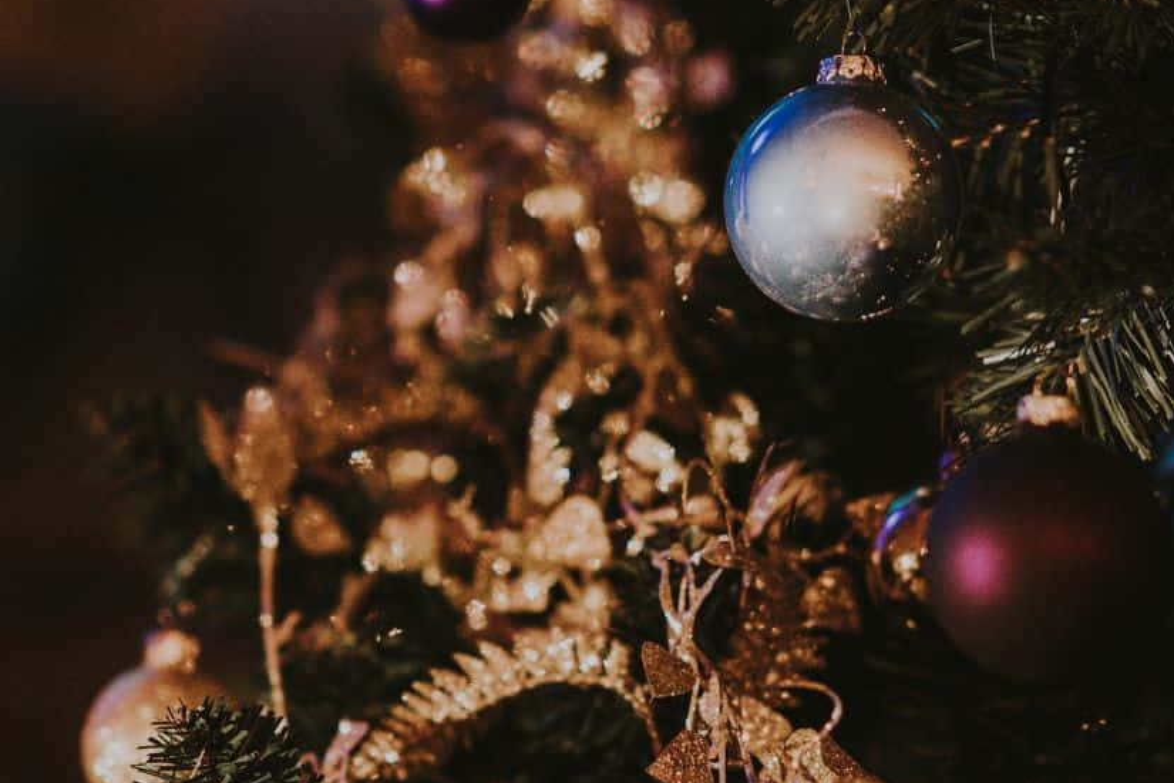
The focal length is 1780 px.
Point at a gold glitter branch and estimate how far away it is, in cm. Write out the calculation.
Location: (488, 691)
Edges: (349, 763), (623, 647)
Apparent size = sqrt((623 - 349)**2 + (763 - 647)**2) = 298 px
Physical size ~ 8.9 cm
Distance from the camera = focal length * physical size / apparent size = 1780 * 8.9 / 298 = 53.2 cm
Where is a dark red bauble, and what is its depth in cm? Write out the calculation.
Location: (1043, 555)
Edges: (979, 664), (1102, 450)
Apparent size = sqrt((1102 - 979)**2 + (664 - 450)**2) = 247 px
Physical size ~ 5.9 cm
Distance from the camera = focal length * physical size / apparent size = 1780 * 5.9 / 247 = 42.5 cm
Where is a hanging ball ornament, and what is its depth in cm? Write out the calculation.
Location: (843, 195)
Edges: (826, 318), (864, 56)
Apparent size = sqrt((864 - 826)**2 + (318 - 56)**2) = 265 px
Physical size ~ 6.9 cm
Distance from the camera = focal length * physical size / apparent size = 1780 * 6.9 / 265 = 46.3 cm
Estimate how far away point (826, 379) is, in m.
0.620
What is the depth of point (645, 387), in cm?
62.0
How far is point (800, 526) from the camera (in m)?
0.572
